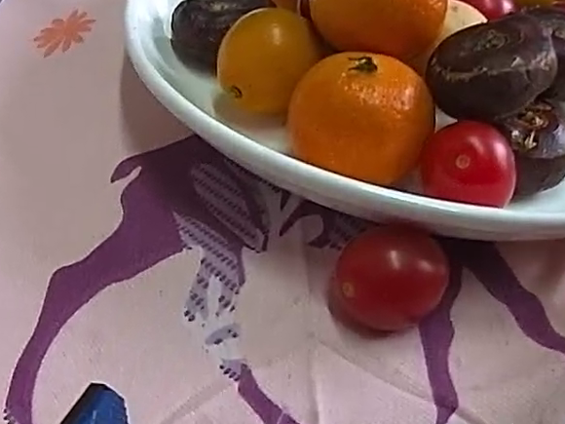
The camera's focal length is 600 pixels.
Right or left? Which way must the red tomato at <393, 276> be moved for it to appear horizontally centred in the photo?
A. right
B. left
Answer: B.
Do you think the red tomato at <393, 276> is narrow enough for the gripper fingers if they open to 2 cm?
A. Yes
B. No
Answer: B.
